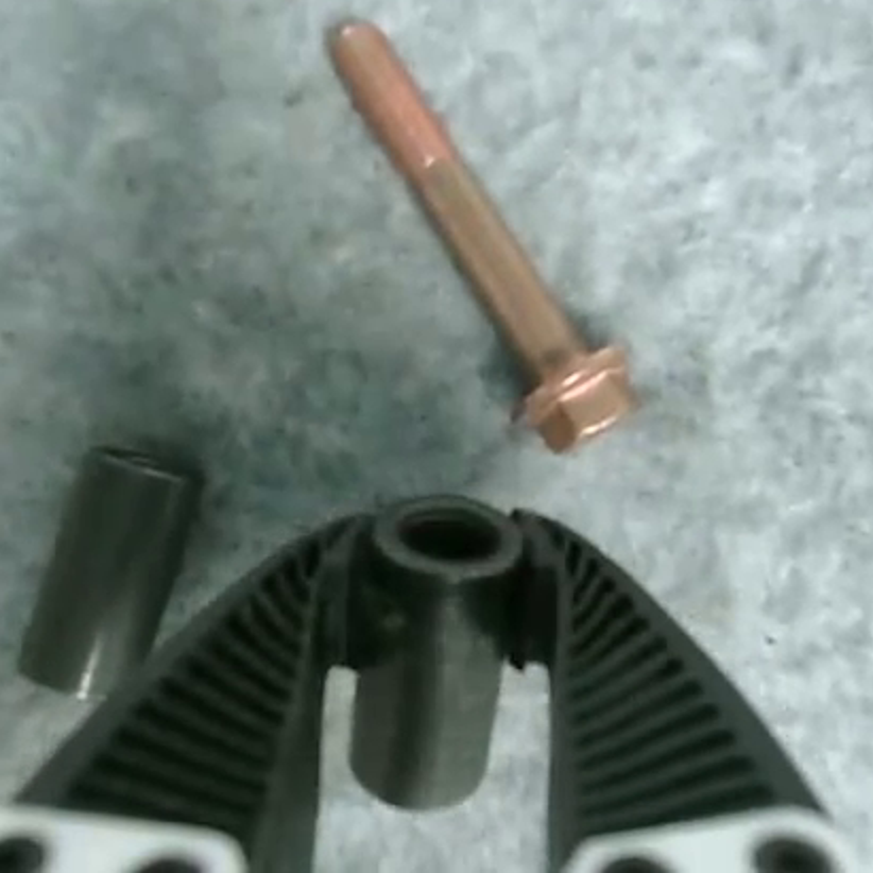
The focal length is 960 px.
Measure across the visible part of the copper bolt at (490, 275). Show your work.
Physical span ≈ 7.0 cm
Edge pixels: (335, 69), (604, 428)
Span in the image = √((604 - 335)² + (428 - 69)²) = 449 px
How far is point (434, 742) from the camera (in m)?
0.112
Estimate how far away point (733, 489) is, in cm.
14.1
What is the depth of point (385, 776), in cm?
11.5
